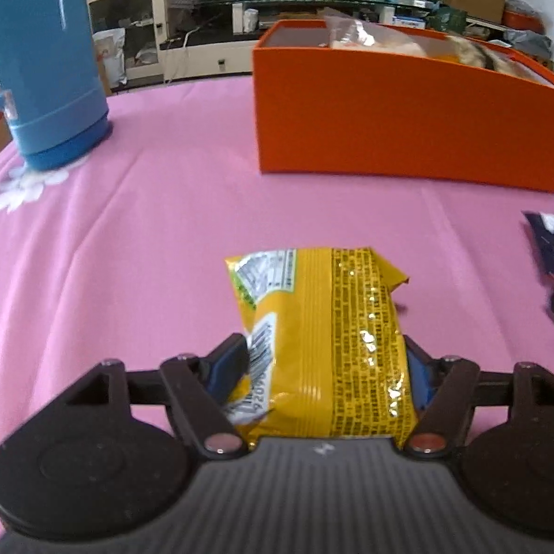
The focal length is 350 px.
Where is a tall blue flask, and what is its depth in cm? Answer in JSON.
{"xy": [52, 98], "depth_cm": 24.2}
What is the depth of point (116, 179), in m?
0.27
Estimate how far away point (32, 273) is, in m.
0.18
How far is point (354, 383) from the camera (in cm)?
11.3
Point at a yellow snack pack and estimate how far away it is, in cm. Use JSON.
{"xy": [328, 356], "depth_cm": 11.9}
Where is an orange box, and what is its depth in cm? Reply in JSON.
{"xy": [333, 111], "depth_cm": 22.8}
